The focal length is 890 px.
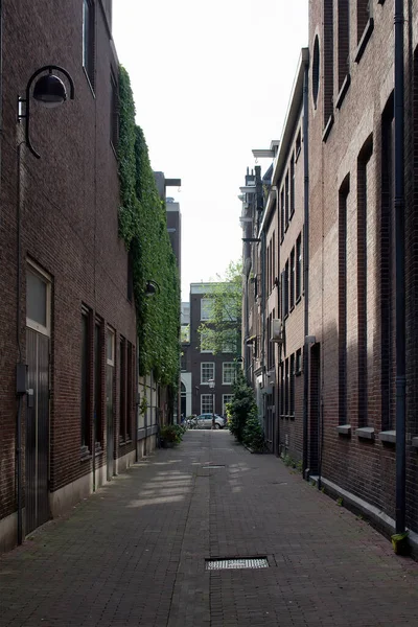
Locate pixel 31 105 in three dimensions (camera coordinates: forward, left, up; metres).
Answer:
(10.80, 2.15, 2.53)

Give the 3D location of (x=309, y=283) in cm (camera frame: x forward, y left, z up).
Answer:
(1947, -220, 65)

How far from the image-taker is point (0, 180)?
916cm

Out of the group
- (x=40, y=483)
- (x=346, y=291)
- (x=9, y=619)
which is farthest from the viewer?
(x=346, y=291)

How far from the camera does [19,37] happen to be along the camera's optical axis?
10.0 m

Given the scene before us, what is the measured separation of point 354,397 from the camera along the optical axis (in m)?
13.0

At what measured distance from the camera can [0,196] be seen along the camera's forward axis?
913 centimetres

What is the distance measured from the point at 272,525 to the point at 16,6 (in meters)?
7.03

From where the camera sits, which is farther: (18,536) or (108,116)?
(108,116)

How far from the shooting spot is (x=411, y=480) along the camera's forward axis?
917cm

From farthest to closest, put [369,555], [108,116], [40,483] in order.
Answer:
1. [108,116]
2. [40,483]
3. [369,555]

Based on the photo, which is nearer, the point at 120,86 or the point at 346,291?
the point at 346,291

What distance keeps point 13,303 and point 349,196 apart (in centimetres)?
629

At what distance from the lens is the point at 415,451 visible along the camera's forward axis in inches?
354

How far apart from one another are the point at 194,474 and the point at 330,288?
6942 millimetres

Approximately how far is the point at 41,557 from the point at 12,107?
481 cm

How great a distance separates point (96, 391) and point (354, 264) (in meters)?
7.01

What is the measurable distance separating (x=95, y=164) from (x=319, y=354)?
6.17m

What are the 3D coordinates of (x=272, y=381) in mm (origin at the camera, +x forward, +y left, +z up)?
(30719, -2181, -2361)

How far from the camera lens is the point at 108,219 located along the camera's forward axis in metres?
18.9

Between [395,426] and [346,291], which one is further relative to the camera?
[346,291]

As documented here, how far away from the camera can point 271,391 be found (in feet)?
99.6

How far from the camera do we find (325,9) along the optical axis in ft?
56.5
